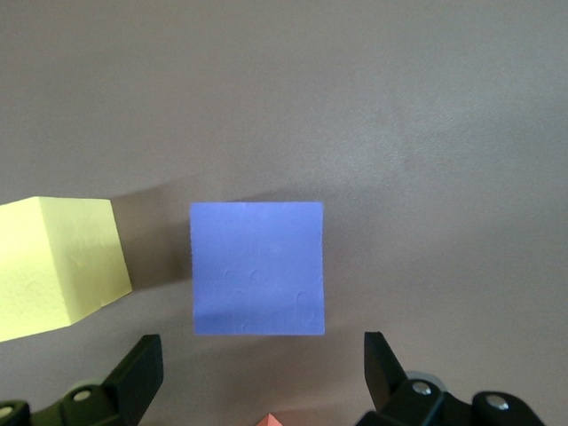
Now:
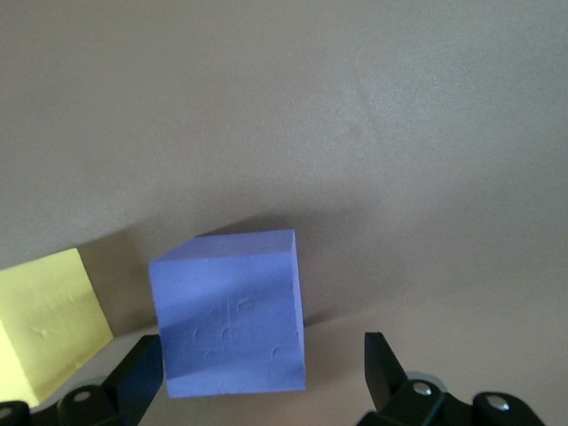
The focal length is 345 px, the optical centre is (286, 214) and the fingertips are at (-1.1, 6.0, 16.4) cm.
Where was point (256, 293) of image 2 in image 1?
[286, 238]
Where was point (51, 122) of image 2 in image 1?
[104, 82]
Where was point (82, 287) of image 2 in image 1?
[111, 236]
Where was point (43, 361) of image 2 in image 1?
[76, 288]
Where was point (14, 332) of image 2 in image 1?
[56, 254]
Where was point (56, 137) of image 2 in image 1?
[107, 95]
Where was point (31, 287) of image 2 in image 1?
[73, 221]
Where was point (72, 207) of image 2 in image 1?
[111, 160]
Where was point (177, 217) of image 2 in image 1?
[208, 181]
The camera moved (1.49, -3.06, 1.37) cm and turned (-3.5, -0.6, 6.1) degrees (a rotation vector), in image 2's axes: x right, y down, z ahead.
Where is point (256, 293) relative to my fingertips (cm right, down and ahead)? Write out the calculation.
In image 1: (286, 238)
Lens distortion: small
Corrected for the turn = (286, 238) rotated by (3.5, 0.6, -6.1) degrees = (291, 217)
Parallax in y = 217 - 293 = -76 px
Pixels from centre = 217 - 214 = 3 px
Depth = (focal length * move down - pixels from centre * move ahead) / parallax = (345 * (-3.06) - 3 * 1.37) / (-76) = (-1055.7 - 4.11) / (-76) = -1059.81 / (-76) = 13.9 cm
Right of the camera = (x - centre x) * depth / focal length = (256 - 286) * 13.9 / 345 = -1.2 cm
Down from the camera = (y - centre y) * depth / focal length = (293 - 214) * 13.9 / 345 = 3.2 cm
From the fingertips = (right, down, depth) - fingertips = (-1.2, 3.2, 13.9) - (-1.1, 6.0, 16.4) = (-0.1, -2.8, -2.5) cm
Would the fingertips close on that exact spot? no
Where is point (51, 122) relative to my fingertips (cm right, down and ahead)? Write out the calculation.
In image 1: (104, 82)
Lens distortion: small
Corrected for the turn = (104, 82) rotated by (3.5, 0.6, -6.1) degrees = (90, 79)
Parallax in y = 79 - 122 = -43 px
Pixels from centre = 79 - 214 = -135 px
Depth = (focal length * move down - pixels from centre * move ahead) / parallax = (345 * (-3.06) - (-135) * 1.37) / (-43) = (-1055.7 - (-184.95)) / (-43) = -870.75 / (-43) = 20.2 cm
Right of the camera ~ -13.9 cm
Down from the camera ~ -5.5 cm
From the fingertips = (right, down, depth) - fingertips = (-13.9, -5.5, 20.2) - (-1.1, 6.0, 16.4) = (-12.8, -11.5, 3.8) cm
Would the fingertips close on that exact spot? no
